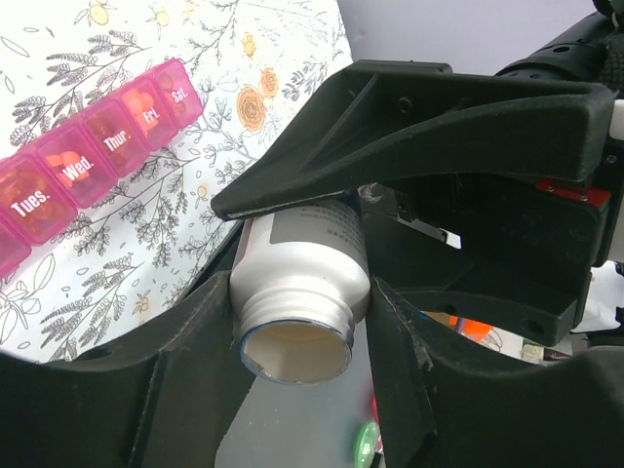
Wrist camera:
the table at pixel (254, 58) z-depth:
35cm.
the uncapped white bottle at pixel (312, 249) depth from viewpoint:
12cm.
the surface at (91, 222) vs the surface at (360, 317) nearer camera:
The surface at (360, 317).
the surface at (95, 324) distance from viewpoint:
23cm.
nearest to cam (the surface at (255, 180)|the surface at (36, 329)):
The surface at (255, 180).
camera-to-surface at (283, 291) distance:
12cm.
